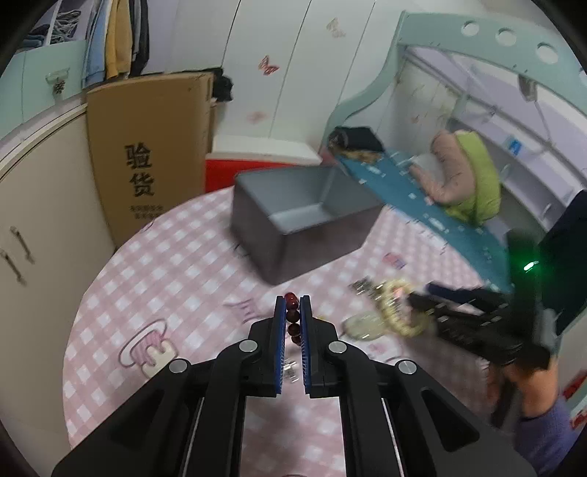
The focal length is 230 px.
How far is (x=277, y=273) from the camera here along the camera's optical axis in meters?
0.20

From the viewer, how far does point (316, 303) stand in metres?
0.21

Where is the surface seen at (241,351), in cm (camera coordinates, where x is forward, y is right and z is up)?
(7.6, -1.9, -3.9)

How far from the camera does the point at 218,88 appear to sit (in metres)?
0.90

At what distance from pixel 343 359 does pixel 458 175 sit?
1.53 metres

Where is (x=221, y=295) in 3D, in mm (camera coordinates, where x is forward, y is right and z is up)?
(190, -65, -43)

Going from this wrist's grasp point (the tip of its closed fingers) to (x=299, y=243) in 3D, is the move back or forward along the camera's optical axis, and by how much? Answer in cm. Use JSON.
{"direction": "forward", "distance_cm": 5.2}

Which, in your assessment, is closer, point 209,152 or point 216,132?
point 209,152

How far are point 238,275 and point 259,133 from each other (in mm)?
1413

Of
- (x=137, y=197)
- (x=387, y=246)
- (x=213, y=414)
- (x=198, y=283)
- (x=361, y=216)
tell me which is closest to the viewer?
(x=213, y=414)

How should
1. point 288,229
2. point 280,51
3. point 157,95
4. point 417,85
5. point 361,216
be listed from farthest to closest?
point 417,85 > point 280,51 > point 157,95 > point 288,229 > point 361,216

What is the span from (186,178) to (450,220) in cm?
142.3

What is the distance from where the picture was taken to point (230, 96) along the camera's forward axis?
1020 millimetres

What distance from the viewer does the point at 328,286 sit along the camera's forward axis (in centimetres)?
22.7

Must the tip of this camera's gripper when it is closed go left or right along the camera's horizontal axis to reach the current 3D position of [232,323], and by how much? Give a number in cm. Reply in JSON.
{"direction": "left", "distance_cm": 5.1}

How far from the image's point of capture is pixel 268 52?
0.98 m

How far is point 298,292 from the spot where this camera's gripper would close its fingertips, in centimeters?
8.2

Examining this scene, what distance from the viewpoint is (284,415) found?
130 mm

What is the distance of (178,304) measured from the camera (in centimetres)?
17.2

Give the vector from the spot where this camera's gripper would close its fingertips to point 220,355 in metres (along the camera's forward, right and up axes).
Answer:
(-0.058, -0.027, -0.005)

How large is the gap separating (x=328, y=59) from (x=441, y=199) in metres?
1.15

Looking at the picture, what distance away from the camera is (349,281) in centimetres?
23.7

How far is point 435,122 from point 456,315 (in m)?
2.09

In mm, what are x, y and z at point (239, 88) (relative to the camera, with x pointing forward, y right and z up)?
(1114, -340, 962)

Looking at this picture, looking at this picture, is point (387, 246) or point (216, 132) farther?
point (216, 132)

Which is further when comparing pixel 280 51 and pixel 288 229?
pixel 280 51

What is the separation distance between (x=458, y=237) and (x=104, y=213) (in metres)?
1.76
